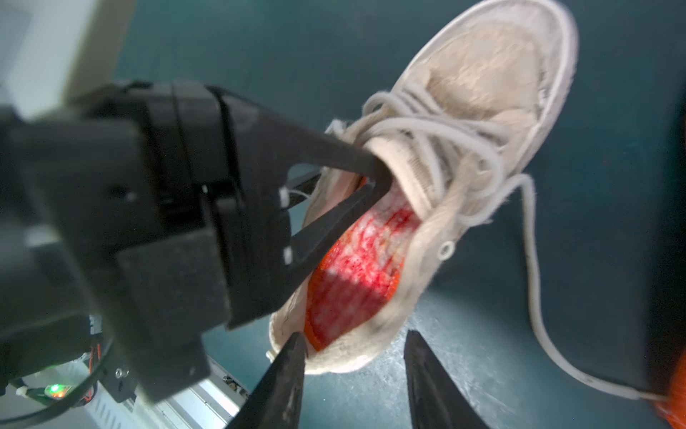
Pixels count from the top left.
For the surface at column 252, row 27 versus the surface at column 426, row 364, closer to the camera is the surface at column 426, row 364.
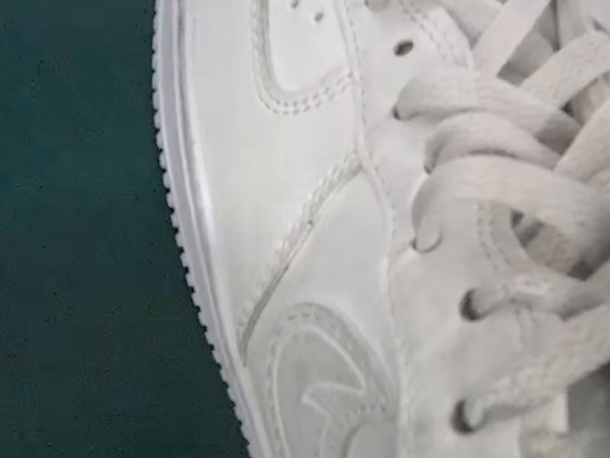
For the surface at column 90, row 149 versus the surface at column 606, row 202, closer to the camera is the surface at column 606, row 202.
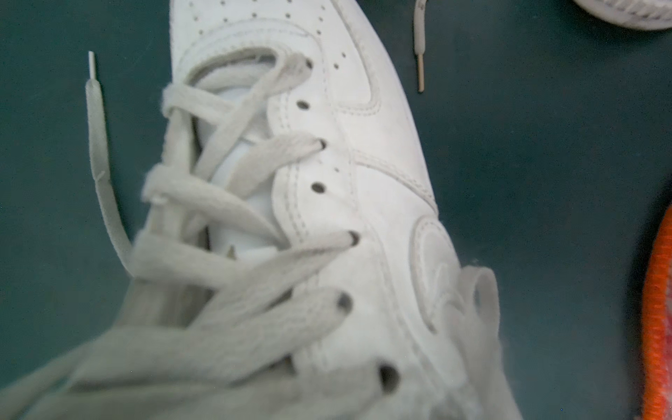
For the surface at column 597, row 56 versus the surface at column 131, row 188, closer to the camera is the surface at column 597, row 56.
